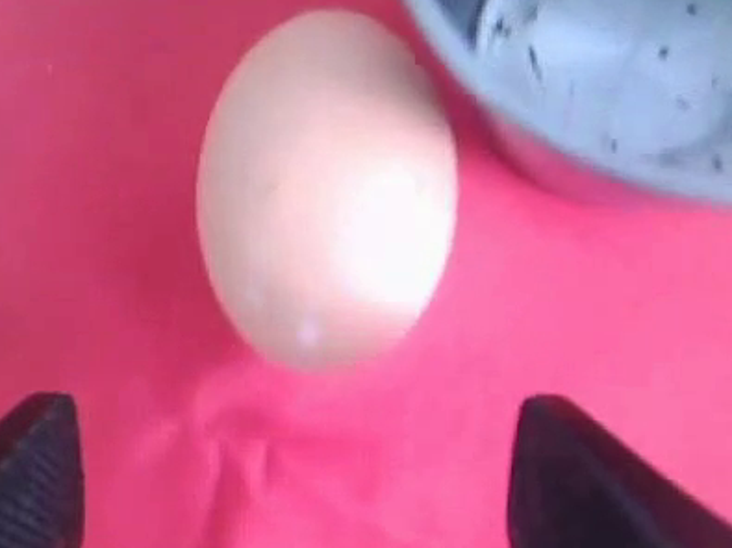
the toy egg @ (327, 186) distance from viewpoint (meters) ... 0.133
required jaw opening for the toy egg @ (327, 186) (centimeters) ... 4.1
